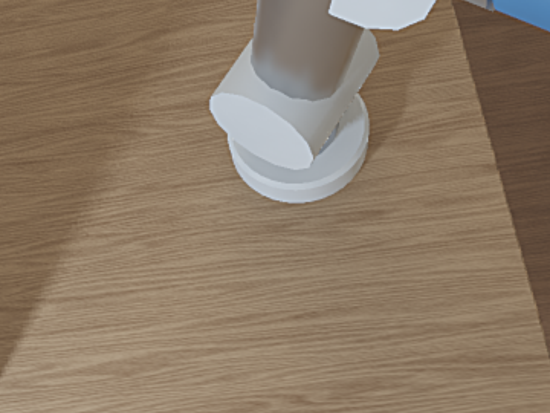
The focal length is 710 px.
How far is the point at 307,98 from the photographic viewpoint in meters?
0.521

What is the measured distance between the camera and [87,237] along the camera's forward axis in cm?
64.0

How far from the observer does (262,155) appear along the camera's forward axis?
594 mm

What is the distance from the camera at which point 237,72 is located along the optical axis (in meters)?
0.536

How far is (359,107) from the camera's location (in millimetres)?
635

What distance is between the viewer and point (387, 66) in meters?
0.690

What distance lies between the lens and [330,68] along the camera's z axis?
48.6cm

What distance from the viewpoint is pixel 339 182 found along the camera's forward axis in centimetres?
62.6

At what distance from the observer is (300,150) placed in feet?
1.791
